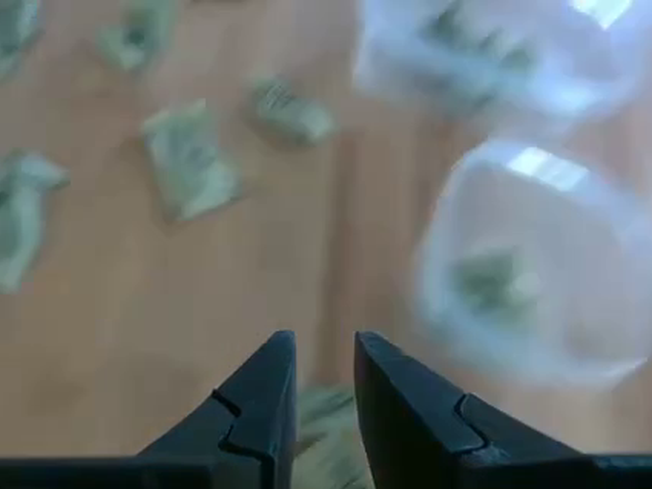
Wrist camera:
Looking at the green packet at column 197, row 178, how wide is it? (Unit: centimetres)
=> ~3.0cm
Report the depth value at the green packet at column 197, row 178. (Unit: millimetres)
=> ~226mm
